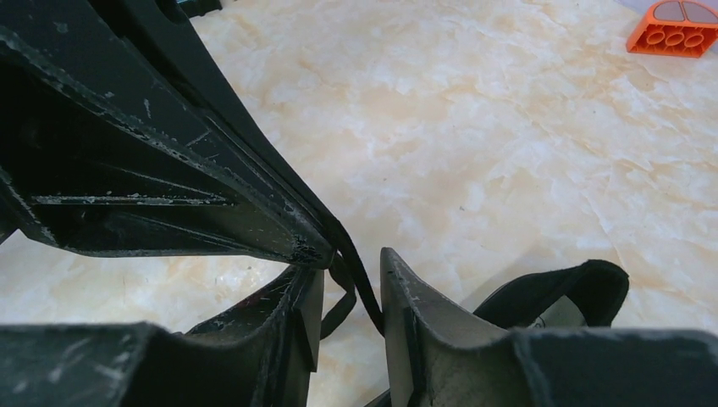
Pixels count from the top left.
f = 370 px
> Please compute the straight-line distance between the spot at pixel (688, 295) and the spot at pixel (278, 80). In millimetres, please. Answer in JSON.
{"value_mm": 369}
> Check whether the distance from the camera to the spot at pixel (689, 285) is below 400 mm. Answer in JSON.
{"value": true}
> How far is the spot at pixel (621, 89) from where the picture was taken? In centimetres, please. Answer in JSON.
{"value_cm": 33.0}
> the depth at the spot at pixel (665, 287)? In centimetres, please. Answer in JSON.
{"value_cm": 24.5}
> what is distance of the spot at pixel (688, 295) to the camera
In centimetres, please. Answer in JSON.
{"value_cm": 24.2}
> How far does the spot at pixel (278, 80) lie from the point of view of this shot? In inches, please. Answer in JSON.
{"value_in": 14.0}
